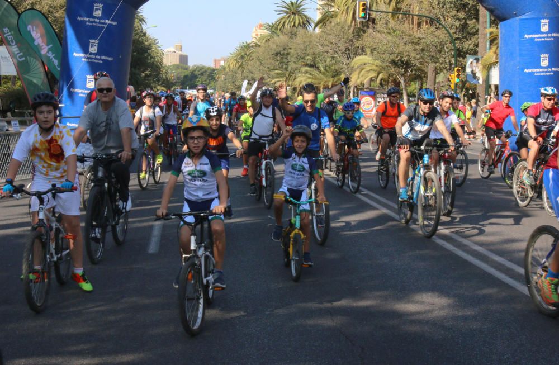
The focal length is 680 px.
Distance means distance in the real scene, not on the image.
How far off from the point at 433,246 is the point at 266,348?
3.89m

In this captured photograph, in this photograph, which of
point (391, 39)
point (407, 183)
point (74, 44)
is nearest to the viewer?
point (407, 183)

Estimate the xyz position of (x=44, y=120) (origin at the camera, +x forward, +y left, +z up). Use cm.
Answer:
(602, 207, 55)

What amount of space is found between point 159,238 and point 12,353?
4053 millimetres

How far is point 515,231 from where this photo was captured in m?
9.05

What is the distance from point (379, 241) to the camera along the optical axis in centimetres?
852

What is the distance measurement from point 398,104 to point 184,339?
9.36 m

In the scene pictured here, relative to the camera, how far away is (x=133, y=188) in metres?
13.7

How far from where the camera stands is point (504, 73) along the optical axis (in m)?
17.3

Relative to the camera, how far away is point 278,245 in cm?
830

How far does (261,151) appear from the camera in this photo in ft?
39.7

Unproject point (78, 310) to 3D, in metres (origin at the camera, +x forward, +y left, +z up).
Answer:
(5.71, 1.68, -1.07)

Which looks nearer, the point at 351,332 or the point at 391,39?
the point at 351,332

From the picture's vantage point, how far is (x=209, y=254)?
5477mm

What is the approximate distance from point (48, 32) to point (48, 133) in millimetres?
11198

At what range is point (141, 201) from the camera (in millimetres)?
11891

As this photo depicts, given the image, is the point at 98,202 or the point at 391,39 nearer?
the point at 98,202

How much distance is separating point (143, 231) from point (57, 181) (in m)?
3.06

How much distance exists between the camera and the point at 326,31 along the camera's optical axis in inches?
2544

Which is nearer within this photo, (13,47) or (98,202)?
(98,202)

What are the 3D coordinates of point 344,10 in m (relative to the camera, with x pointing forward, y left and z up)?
(58.62, -5.55, 14.74)

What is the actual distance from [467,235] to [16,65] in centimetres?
1136

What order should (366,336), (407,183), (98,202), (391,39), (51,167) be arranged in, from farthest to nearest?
(391,39) > (407,183) > (98,202) > (51,167) > (366,336)
